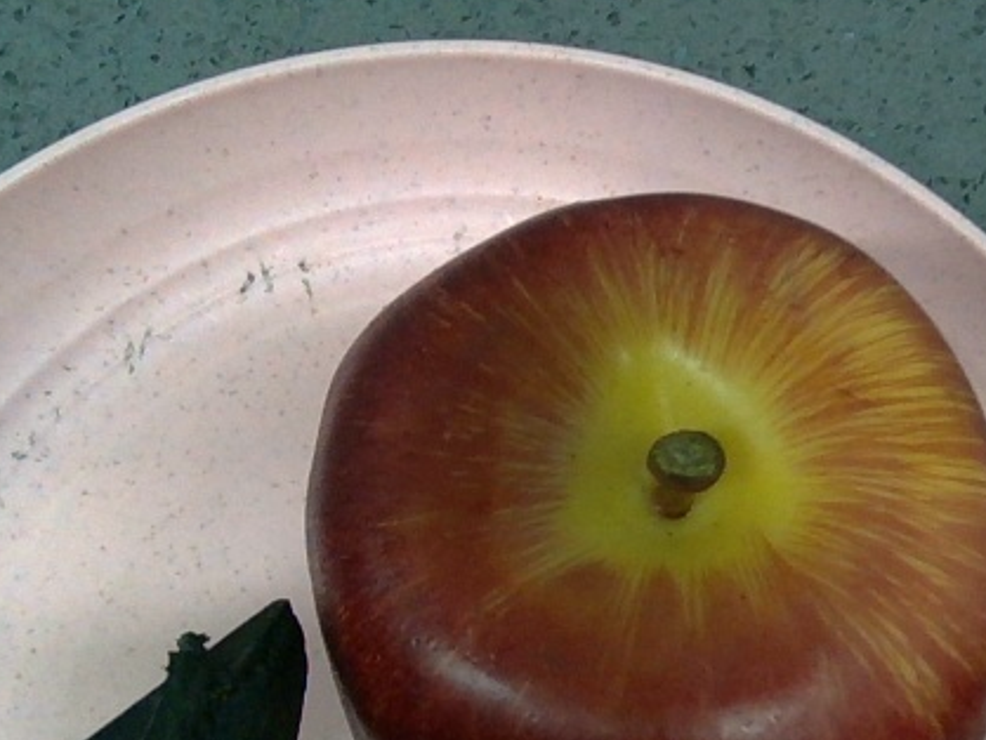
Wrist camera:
Robot self-check: advance 40 millimetres in gripper direction; still short of the plate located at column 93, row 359? Return a boolean. -> True
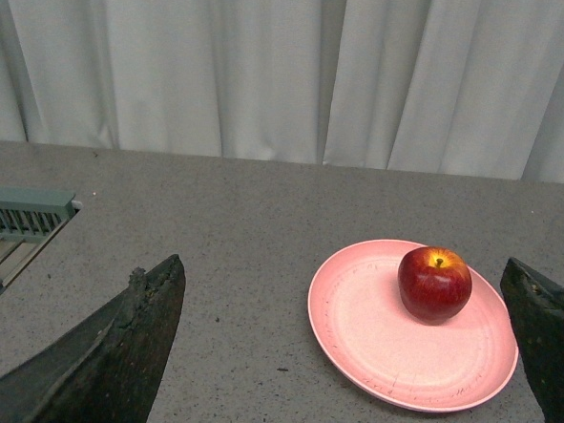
Robot self-check: advance 100 millimetres in gripper direction; still short of the apple? Return a boolean. -> True
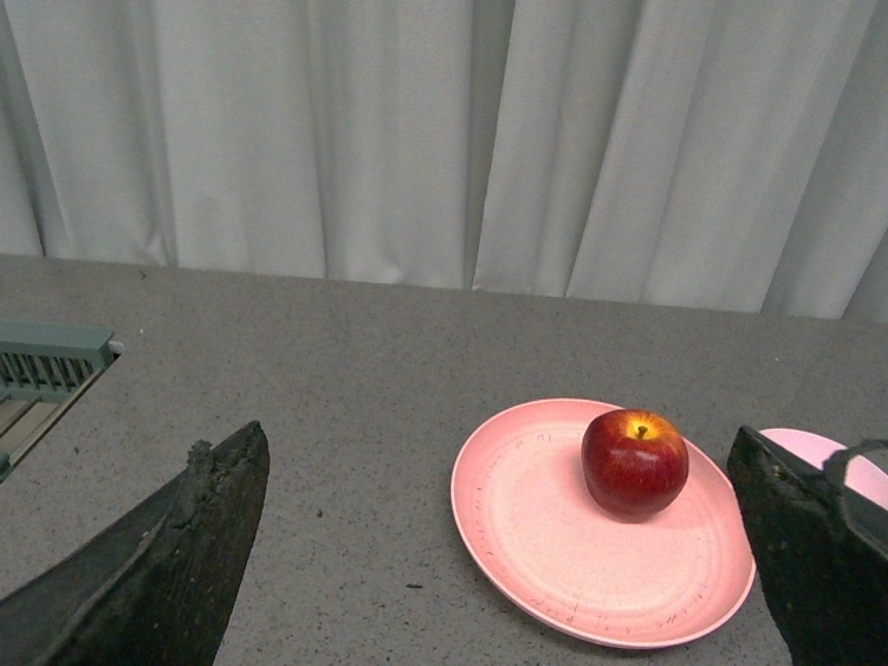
Robot self-check: advance 92 millimetres in gripper direction; still short of the apple? Return a boolean. -> True
